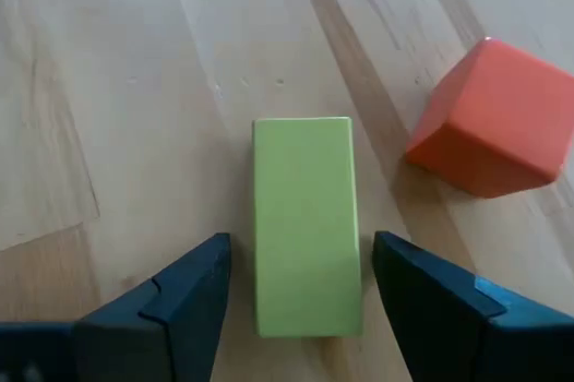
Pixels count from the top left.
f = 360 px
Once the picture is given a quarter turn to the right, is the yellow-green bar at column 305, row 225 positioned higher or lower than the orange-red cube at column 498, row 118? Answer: higher
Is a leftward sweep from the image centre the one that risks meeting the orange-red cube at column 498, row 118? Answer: no
